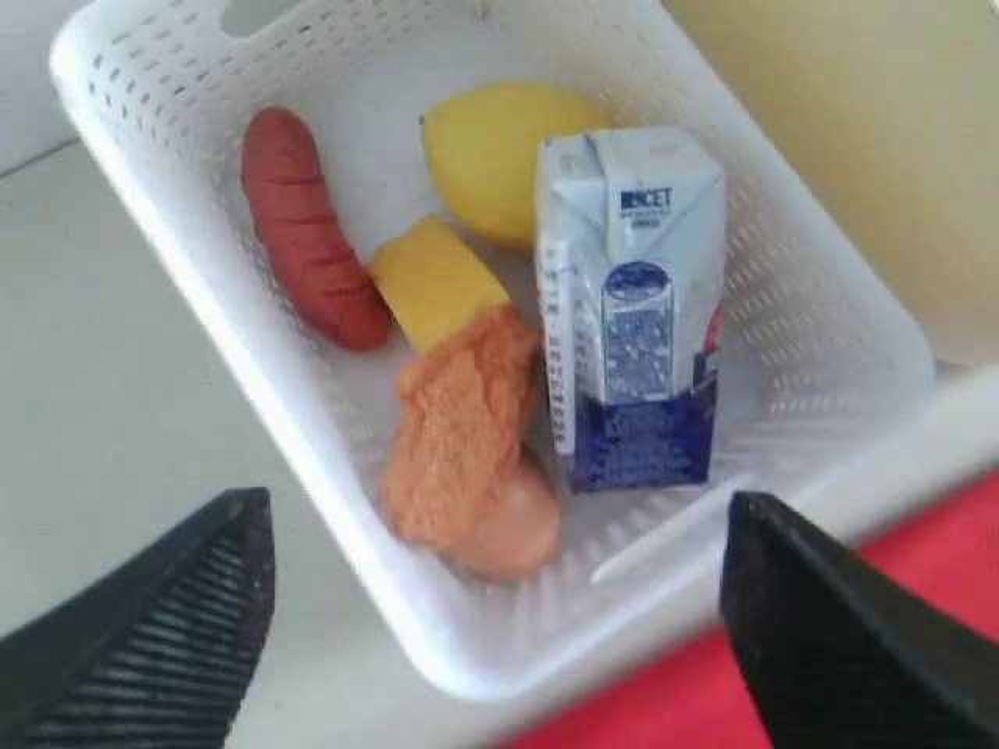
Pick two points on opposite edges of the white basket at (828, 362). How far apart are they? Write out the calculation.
Physical span ~ 14.3 cm
Edges: (244, 388), (721, 83)
Span in the image = sqrt((721 - 244)**2 + (388 - 83)**2) = 566 px
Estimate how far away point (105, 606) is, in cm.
8.1
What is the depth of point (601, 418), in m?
0.218
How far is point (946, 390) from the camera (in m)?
0.271
